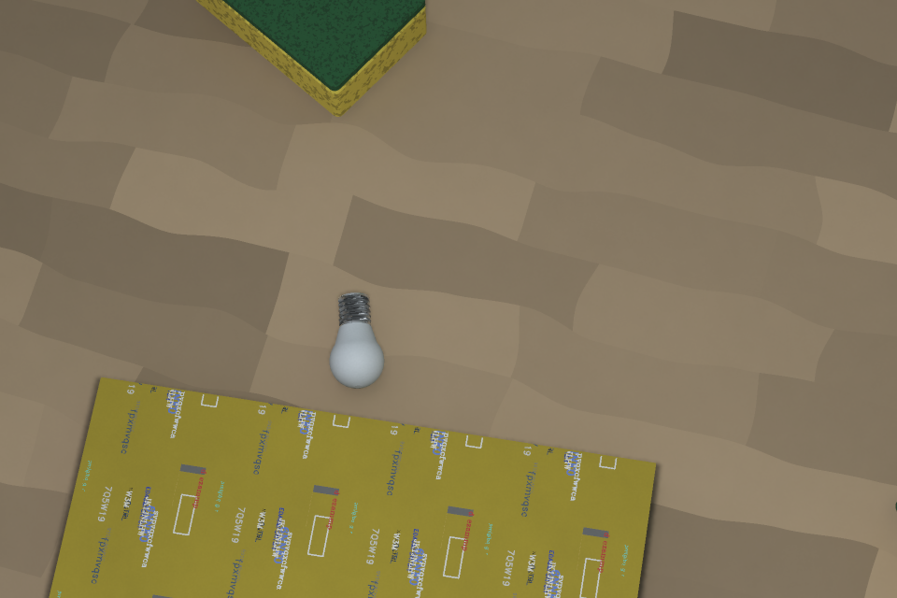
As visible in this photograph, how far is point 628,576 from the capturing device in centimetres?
93.0

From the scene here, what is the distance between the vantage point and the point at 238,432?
0.955m

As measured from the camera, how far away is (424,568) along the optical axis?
0.933m

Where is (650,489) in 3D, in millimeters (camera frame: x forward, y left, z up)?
(944, -83, -78)

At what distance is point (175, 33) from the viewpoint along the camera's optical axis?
105.3 centimetres

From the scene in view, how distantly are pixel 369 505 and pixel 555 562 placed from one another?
79 millimetres

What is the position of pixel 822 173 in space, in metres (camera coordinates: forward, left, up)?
(1.023, -0.166, 0.056)

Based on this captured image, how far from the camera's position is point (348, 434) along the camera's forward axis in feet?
3.130

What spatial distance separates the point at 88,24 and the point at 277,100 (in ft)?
0.315

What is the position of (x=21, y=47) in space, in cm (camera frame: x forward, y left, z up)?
(105.2, 19.5, 11.5)

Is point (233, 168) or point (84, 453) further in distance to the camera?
point (233, 168)

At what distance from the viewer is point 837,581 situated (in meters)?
0.955

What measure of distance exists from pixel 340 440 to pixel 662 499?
138 millimetres

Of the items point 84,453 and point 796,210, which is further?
point 796,210

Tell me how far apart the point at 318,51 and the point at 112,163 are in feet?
0.347

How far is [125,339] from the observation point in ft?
3.277

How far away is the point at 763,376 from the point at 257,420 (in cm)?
21.8

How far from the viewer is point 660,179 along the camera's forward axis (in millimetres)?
1023

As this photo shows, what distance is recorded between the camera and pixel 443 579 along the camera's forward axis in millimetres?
931

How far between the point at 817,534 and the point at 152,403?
0.283m
